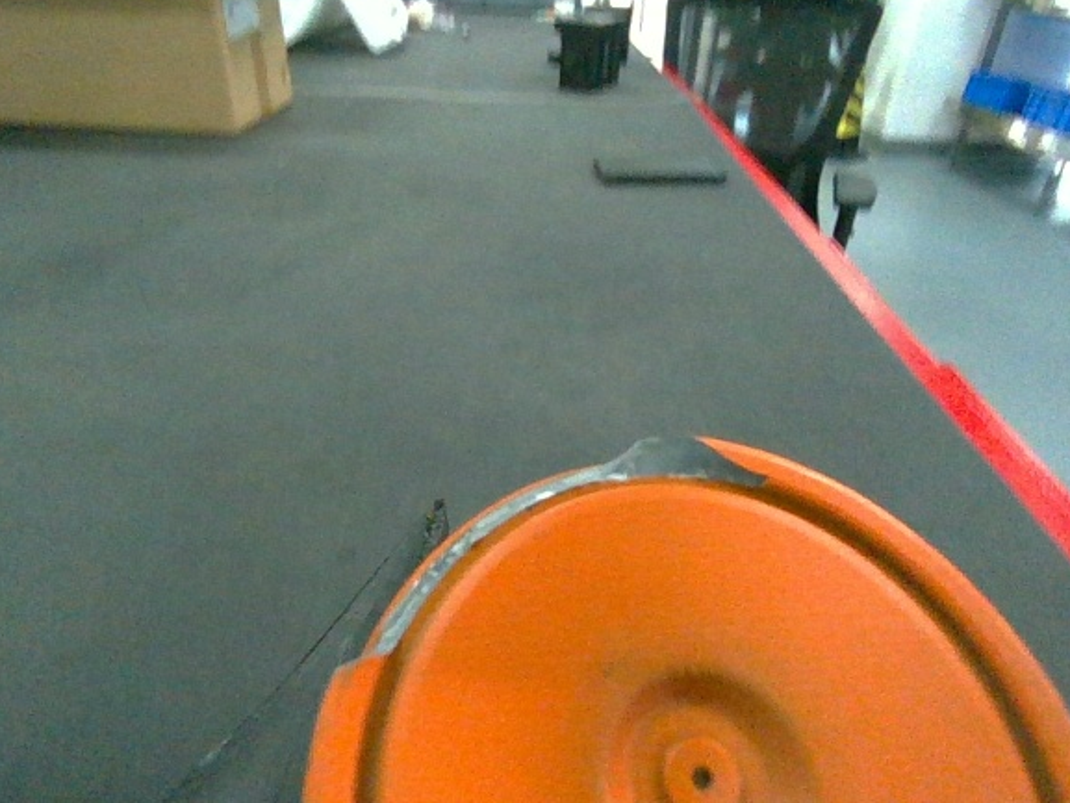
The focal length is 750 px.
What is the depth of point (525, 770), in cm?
7.4
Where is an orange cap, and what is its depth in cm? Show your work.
Pixel: (709, 648)
Edge pixels: (381, 620), (1006, 620)
Size in pixels = 1006 − 381 = 625 px
Actual size ≈ 6.2 cm
Distance = focal length × actual size / size in pixels = 750 × 6.2 / 625 = 7.4 cm
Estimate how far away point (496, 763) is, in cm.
7.4
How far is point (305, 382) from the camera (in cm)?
54.3
